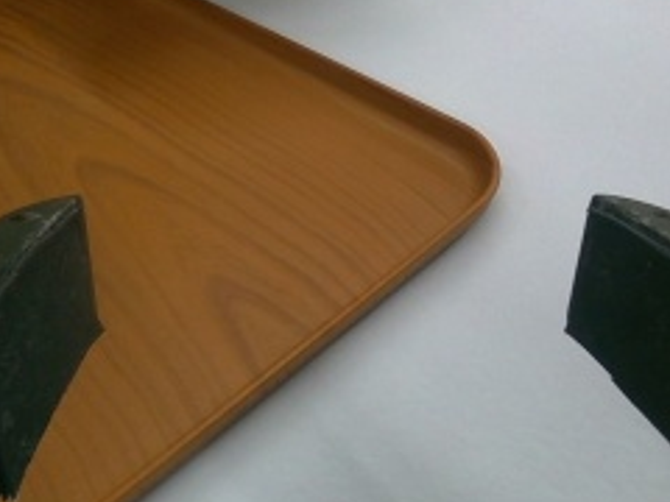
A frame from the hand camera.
**Question:** how far pixel (436, 71) from pixel (168, 107)
I need it in meters. Leave out the unit.
**Answer:** 0.133

**Question:** I need to know if pixel (445, 65) is closer than 0.6 metres to the camera.
**Answer:** Yes.

**Question:** Give me the direct distance from pixel (79, 126) to pixel (166, 59). I need it in meters. Leave out the unit.
**Answer:** 0.065

**Question:** If you stretched a string from pixel (445, 65) straight to pixel (252, 411), how long would it be, in meters? Leave out the unit.
**Answer:** 0.203

**Question:** What's the range from the camera to pixel (252, 411), in meters? Leave out the unit.
**Answer:** 0.185

**Question:** Need depth of pixel (383, 439) from the camera. I need it in meters. Leave out the unit.
**Answer:** 0.178

**Question:** depth of pixel (436, 71)
I need it in meters. Leave out the unit.
**Answer:** 0.303

**Question:** Estimate depth: pixel (79, 126). I need it in meters. Leave out the unit.
**Answer:** 0.283

